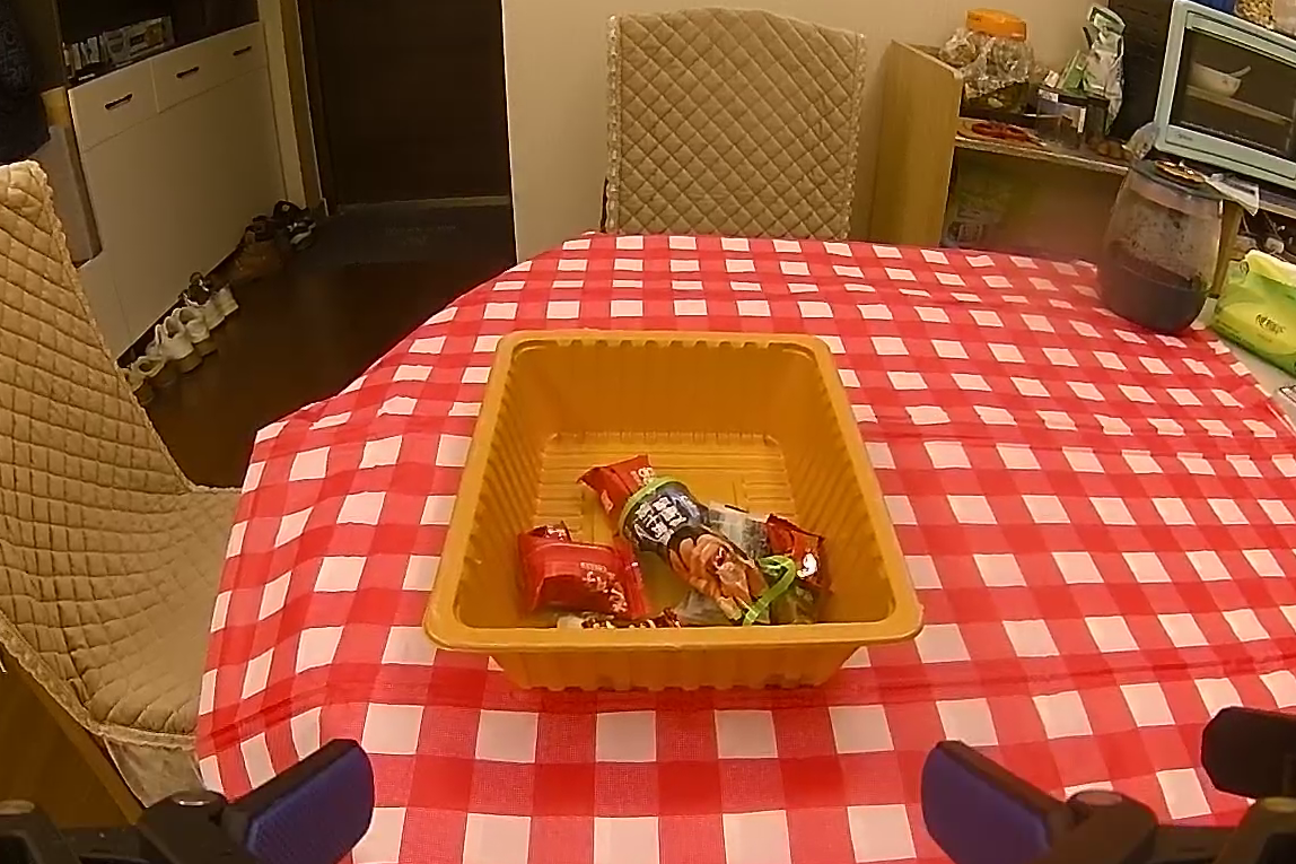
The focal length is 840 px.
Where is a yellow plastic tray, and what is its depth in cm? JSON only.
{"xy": [742, 417], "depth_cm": 55.5}
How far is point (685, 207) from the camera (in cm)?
136.2
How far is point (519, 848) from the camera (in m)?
0.334
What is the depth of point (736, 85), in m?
1.242
